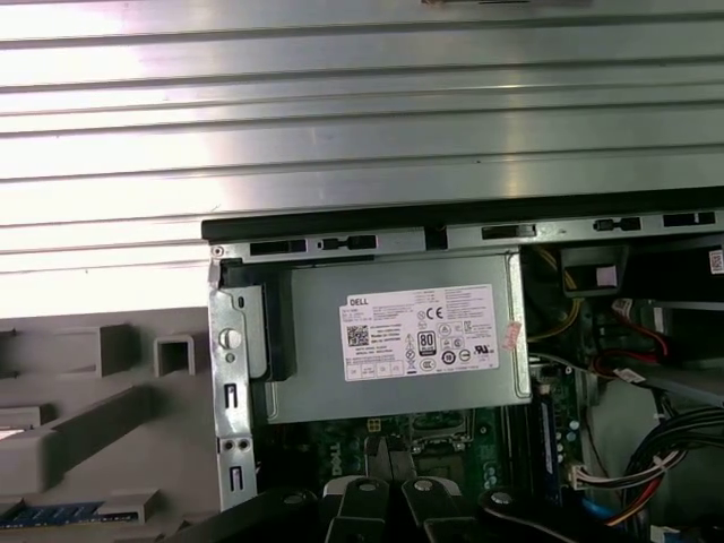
How much deeper does the spot at x=695, y=102 sit in the image than the spot at x=493, y=252? Report lengths in inches. A rough figure will do. Digits only.
Answer:
7
Along the viewing direction, how far away is the spot at x=587, y=54? Report lengths in inches. A rough figure will do. Digits only.
Answer:
16
I need to know if the spot at x=594, y=413 is closer than 20 inches to the camera.
Answer:
Yes.
Give me the depth of the spot at x=707, y=455. Report lengths in inches. A rough figure will do. Digits only.
Answer:
15
